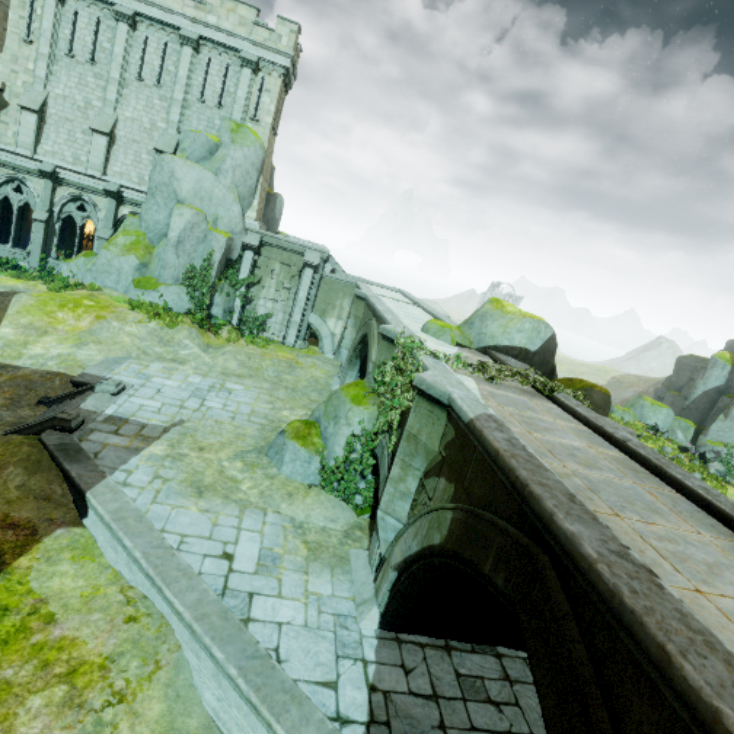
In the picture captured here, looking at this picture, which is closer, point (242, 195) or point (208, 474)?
point (208, 474)

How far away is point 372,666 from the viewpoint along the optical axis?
870 centimetres

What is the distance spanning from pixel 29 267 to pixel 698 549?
3071cm

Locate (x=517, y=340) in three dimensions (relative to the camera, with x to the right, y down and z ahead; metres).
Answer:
(5.14, -0.95, 15.78)

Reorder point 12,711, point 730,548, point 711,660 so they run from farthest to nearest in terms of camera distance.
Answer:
point 12,711
point 730,548
point 711,660

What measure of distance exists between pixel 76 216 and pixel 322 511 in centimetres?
2310

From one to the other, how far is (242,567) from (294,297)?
760 inches

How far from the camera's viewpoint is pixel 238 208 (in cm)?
2506

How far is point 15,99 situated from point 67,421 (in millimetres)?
21086

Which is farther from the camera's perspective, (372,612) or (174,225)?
(174,225)

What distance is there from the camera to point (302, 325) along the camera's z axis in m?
28.0

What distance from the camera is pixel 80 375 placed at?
1651cm

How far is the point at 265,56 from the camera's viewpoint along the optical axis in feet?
79.5

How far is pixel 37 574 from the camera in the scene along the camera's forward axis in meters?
9.58

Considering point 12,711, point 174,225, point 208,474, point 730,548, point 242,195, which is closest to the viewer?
point 730,548

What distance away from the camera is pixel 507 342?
623 inches

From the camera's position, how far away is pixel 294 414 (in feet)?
61.9

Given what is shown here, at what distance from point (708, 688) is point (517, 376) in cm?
906

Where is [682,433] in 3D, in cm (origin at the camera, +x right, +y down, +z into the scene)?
(2447, 506, 3602)

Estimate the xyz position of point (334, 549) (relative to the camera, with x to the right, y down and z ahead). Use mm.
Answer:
(-791, 4406, 11526)

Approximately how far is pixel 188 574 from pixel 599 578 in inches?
315

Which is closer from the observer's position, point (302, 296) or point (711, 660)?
point (711, 660)

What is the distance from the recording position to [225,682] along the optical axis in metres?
8.15
